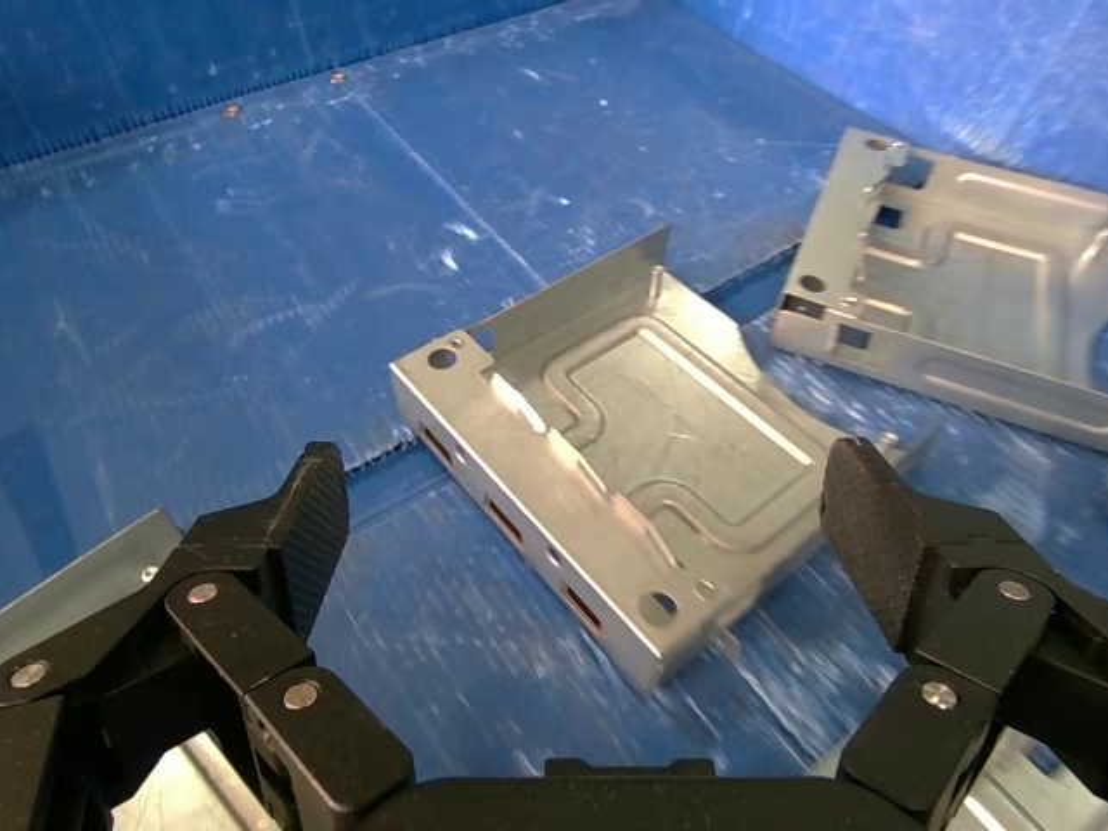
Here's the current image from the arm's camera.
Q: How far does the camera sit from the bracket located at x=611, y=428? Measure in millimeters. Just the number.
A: 238
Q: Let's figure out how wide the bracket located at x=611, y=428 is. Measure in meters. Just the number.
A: 0.117
